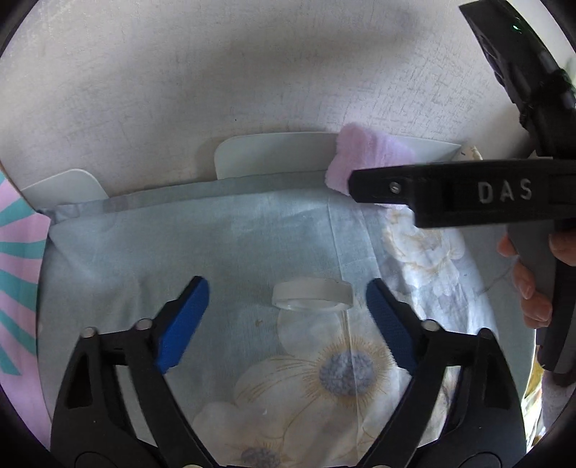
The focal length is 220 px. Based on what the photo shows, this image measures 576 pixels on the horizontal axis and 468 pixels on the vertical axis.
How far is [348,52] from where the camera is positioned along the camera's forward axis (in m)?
0.110

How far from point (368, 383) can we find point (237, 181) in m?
0.190

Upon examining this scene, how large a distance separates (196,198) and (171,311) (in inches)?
4.48

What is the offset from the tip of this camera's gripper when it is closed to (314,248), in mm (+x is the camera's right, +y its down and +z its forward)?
(21, -22, 36)

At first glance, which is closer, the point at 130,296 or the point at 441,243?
the point at 130,296

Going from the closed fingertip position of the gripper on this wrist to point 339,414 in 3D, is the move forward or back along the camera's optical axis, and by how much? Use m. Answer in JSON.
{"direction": "back", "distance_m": 0.025}

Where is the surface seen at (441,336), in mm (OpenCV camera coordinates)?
(60, 41, 63)

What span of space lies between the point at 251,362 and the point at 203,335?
35 millimetres

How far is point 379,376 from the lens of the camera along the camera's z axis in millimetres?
120

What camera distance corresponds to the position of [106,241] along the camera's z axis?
0.142 meters

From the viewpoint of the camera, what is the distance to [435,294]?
159mm

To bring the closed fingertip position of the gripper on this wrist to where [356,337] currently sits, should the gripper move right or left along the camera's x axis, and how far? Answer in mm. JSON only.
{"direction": "right", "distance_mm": 49}

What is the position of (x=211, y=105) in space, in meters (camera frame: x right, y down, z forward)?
(-0.053, -0.089, 0.133)

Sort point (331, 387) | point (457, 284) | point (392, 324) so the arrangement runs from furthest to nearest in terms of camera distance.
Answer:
1. point (457, 284)
2. point (331, 387)
3. point (392, 324)

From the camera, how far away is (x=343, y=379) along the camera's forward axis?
119 millimetres

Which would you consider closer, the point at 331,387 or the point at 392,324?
the point at 392,324

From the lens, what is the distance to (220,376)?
112 millimetres

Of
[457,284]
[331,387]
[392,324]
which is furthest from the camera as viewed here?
[457,284]

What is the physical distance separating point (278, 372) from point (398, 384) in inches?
3.48

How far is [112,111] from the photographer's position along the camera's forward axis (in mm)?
107

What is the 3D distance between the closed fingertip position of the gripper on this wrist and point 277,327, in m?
0.028

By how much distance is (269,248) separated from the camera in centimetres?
16.0

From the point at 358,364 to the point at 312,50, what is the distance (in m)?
0.211

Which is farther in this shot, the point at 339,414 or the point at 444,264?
the point at 444,264

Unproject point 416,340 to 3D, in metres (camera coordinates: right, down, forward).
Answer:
(0.050, 0.042, 0.066)

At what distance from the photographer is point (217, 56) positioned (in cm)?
10.2

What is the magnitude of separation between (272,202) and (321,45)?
0.127 m
